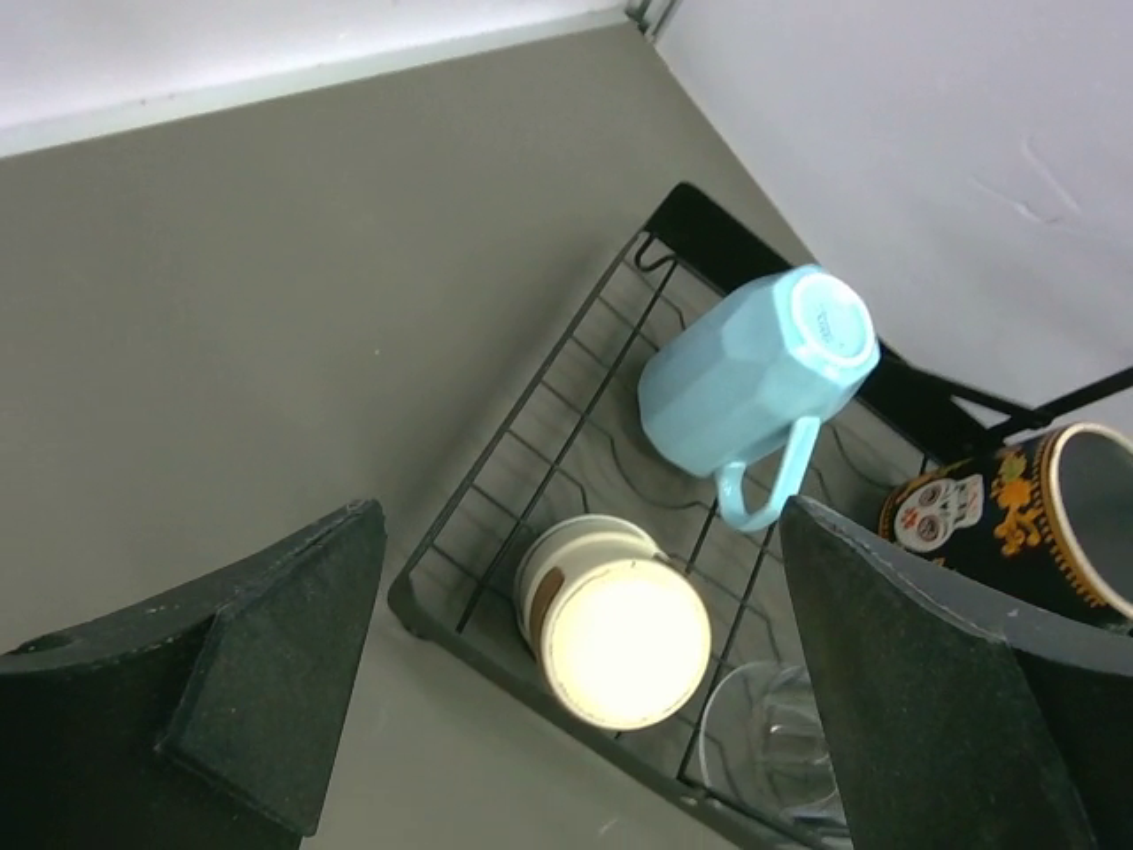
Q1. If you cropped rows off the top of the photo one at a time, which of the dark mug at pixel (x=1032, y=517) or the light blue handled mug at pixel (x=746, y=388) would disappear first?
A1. the light blue handled mug

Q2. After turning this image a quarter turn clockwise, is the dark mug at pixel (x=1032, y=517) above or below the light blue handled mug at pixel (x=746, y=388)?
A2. below

